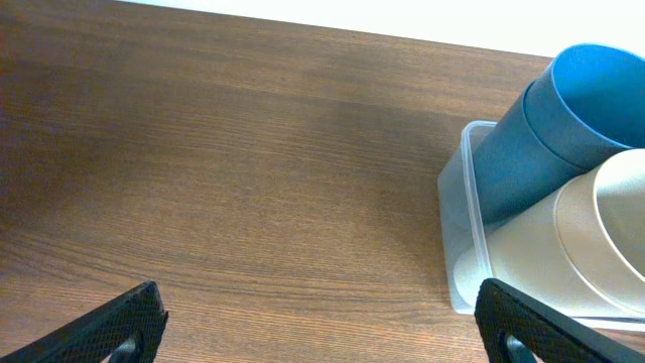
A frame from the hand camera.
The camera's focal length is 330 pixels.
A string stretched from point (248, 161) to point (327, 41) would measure 9.3 inches.
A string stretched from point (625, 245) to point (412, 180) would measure 8.7 inches.
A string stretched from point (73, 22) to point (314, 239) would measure 19.1 inches.
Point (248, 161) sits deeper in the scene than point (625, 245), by 7.7 inches.
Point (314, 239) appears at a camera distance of 14.3 inches.
